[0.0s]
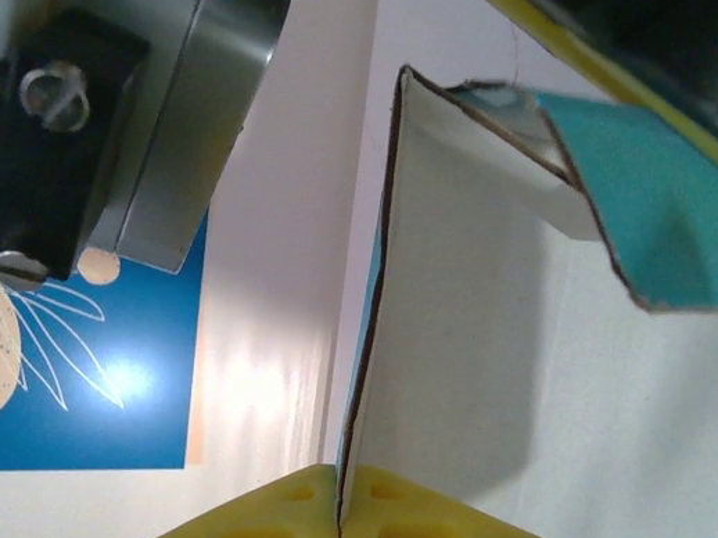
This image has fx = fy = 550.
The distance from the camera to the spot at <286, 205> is 0.505m.
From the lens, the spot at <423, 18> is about 0.400m away.
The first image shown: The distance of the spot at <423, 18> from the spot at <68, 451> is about 0.465m.
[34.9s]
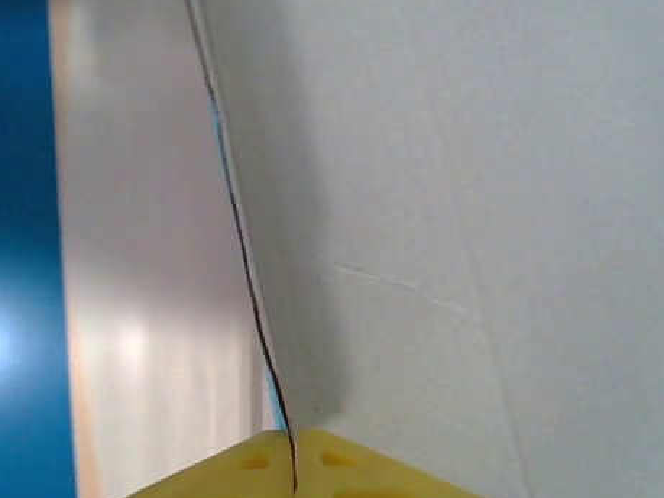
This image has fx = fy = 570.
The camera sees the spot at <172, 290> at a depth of 0.386m.
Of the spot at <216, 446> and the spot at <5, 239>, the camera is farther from the spot at <216, 446>.
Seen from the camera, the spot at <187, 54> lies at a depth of 0.360m.
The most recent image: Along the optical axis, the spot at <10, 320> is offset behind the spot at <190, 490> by 0.264m.
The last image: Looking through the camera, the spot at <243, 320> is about 0.418m away.
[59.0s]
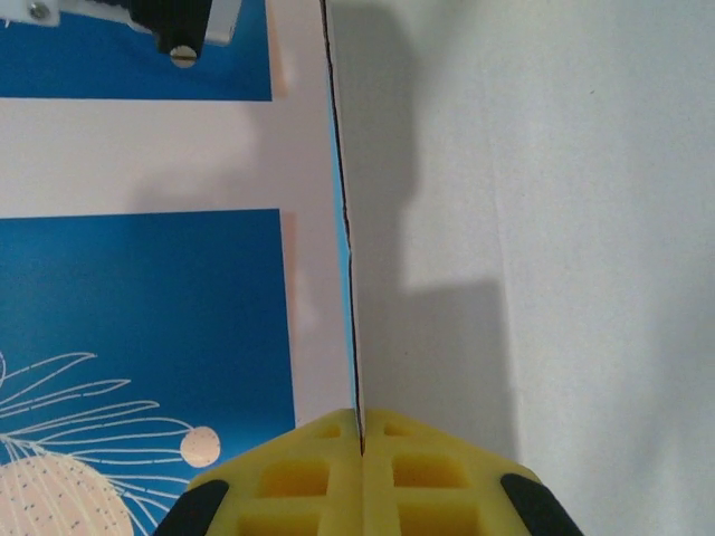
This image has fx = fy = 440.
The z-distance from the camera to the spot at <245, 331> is 0.431m.
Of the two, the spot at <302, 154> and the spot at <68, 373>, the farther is the spot at <302, 154>.
